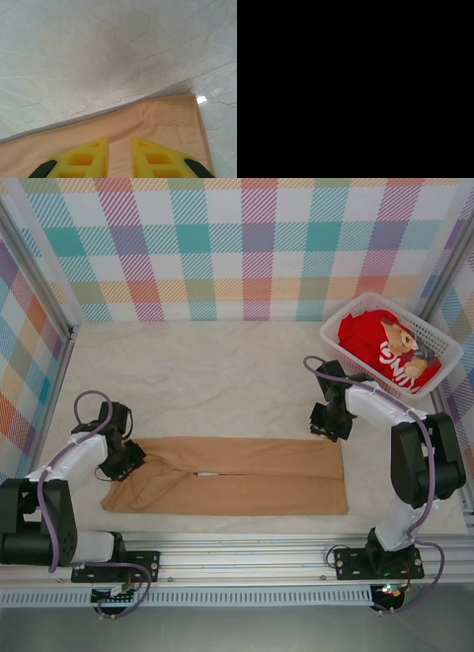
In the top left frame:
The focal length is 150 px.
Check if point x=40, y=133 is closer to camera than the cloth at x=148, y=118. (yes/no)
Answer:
no
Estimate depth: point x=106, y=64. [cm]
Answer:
about 11.3 centimetres
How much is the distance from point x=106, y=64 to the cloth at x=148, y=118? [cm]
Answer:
about 5.9 centimetres
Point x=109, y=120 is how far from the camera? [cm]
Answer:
about 13.2 centimetres
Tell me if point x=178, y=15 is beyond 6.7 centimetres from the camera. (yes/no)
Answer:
yes
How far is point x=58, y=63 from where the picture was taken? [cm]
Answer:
about 11.8 centimetres
